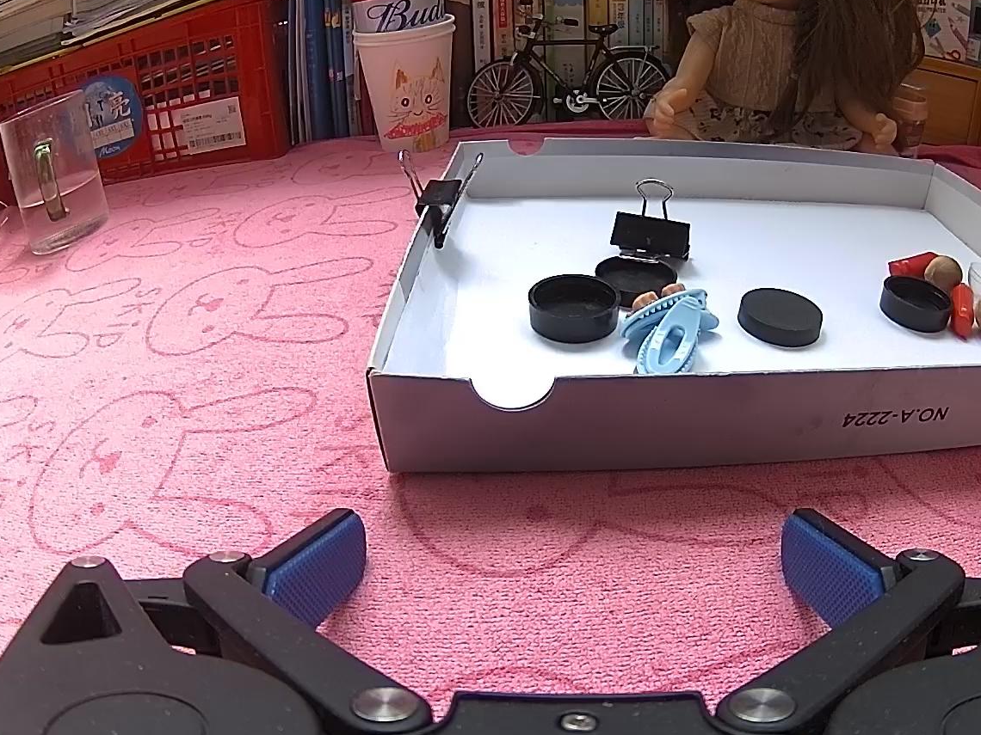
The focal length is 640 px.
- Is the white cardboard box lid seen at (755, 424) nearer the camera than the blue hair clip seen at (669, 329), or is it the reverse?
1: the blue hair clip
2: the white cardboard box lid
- 2
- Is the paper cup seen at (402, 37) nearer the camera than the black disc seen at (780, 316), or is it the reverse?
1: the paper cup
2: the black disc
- 2
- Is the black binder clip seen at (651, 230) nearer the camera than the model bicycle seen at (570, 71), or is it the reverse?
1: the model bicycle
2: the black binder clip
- 2
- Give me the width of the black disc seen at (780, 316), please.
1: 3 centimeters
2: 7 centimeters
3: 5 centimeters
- 1
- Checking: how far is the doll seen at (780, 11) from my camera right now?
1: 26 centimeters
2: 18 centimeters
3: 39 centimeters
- 3
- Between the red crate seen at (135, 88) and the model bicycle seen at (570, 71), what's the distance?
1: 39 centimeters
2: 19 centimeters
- 1
